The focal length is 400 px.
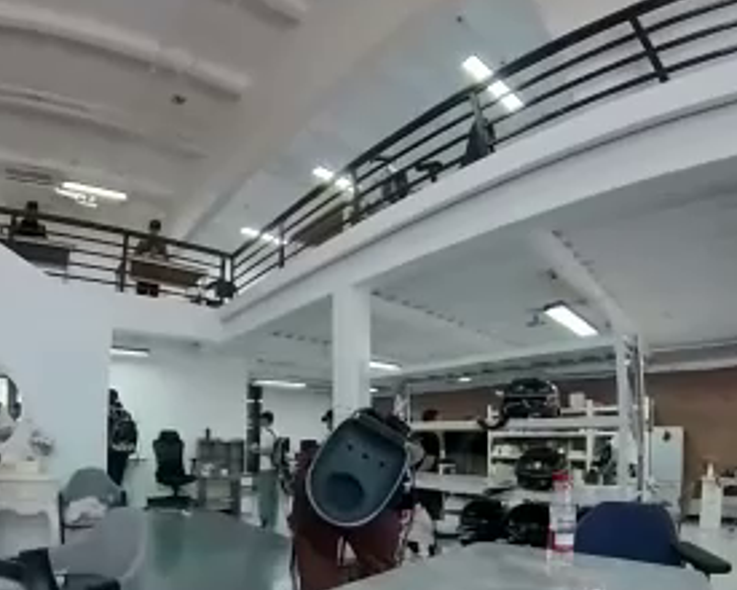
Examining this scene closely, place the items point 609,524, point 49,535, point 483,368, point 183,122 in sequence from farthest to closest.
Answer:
1. point 183,122
2. point 483,368
3. point 49,535
4. point 609,524

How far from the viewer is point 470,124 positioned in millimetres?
3587

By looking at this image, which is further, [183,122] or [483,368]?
[183,122]

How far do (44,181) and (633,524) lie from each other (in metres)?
8.237

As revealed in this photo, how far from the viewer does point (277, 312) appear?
4442 mm

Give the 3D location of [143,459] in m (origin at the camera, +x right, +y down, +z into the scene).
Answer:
(-3.059, 2.121, 4.604)

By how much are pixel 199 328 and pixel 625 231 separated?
186.35 inches

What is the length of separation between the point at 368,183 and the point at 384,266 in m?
1.317

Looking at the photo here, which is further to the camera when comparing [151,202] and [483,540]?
[151,202]

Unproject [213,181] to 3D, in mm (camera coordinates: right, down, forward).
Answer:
(-2393, -1919, 6374)

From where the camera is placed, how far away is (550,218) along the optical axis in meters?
2.591

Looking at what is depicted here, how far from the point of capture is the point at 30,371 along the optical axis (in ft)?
7.677

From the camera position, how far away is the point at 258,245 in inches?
219.57

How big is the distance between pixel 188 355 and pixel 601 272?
5.236 meters

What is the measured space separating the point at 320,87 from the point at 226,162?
2.130 m

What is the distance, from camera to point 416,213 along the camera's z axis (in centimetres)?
310.2

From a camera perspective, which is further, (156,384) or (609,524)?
(156,384)

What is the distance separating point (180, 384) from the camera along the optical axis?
209.29 inches

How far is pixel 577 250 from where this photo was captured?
3531 mm

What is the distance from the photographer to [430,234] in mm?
3079

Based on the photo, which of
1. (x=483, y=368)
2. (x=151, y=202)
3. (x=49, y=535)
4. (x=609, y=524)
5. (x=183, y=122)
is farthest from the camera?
(x=151, y=202)

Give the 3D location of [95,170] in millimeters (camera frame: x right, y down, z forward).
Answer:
(-4461, -2413, 6151)

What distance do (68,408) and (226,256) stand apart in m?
3.524
